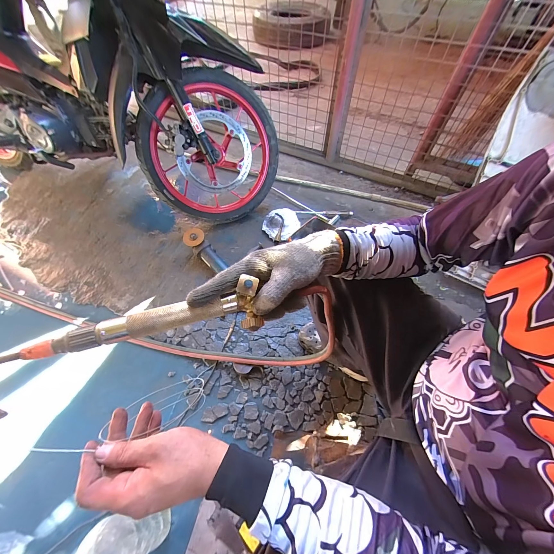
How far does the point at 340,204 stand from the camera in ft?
3.928

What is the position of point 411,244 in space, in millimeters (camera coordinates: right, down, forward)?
(210, -50, 389)

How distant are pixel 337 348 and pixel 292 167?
1.090 m

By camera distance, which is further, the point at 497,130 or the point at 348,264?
the point at 497,130

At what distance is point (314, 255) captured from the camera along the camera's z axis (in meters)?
0.317

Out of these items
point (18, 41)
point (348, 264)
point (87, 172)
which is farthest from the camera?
point (87, 172)

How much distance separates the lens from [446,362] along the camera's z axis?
1.247 ft

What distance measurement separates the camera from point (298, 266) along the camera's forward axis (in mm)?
295

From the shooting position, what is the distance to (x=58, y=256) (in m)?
1.078

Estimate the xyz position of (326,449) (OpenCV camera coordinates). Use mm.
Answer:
(134, 468, 674)

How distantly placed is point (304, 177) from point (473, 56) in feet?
2.503

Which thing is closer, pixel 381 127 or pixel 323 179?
pixel 323 179

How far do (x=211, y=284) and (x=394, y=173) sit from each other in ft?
4.330

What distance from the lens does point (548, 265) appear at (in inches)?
8.88

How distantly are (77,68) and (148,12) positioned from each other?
30.5 centimetres

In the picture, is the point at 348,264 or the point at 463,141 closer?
the point at 348,264

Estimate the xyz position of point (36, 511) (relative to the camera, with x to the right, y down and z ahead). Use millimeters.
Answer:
(-617, 603, 640)

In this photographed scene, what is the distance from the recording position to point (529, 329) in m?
0.249

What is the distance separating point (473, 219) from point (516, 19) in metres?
1.025

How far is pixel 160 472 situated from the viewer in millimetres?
239

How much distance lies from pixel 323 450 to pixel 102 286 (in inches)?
38.33

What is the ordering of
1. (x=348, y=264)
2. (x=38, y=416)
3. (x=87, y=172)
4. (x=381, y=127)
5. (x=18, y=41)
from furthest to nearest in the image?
(x=381, y=127), (x=87, y=172), (x=18, y=41), (x=38, y=416), (x=348, y=264)

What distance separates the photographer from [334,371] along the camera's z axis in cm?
79.2
